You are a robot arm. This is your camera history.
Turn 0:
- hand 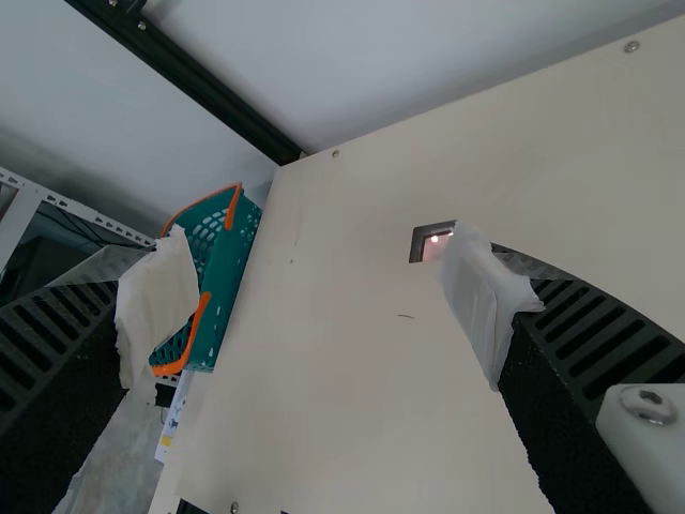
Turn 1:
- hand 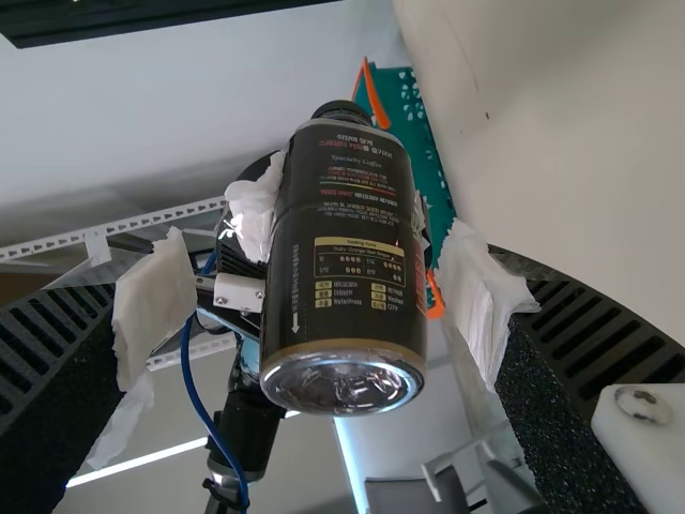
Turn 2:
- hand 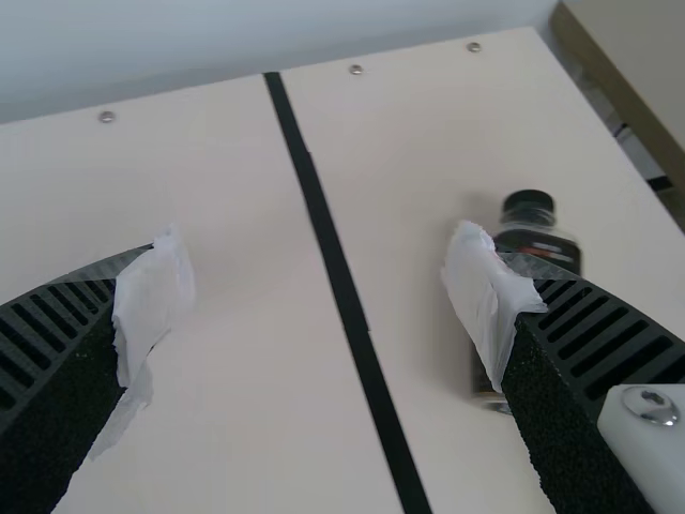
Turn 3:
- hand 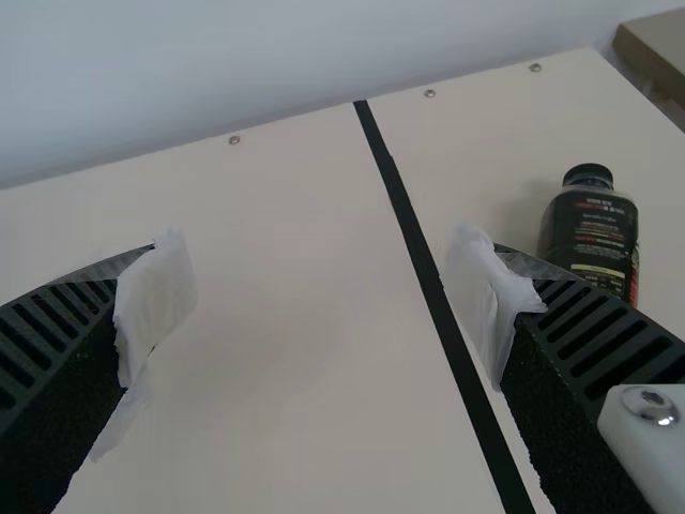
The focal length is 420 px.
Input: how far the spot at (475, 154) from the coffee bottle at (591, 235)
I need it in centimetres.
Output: Approx. 19.5 centimetres.
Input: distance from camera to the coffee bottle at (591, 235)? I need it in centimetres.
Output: Approx. 29.8 centimetres.
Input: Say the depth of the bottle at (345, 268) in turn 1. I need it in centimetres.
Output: Approx. 15.0 centimetres.
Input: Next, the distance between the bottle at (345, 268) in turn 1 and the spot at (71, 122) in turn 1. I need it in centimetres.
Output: Approx. 82.3 centimetres.
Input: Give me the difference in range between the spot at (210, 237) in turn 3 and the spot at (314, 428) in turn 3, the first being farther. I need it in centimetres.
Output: Approx. 12.1 centimetres.
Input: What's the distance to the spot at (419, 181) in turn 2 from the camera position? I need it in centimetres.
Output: Approx. 38.9 centimetres.
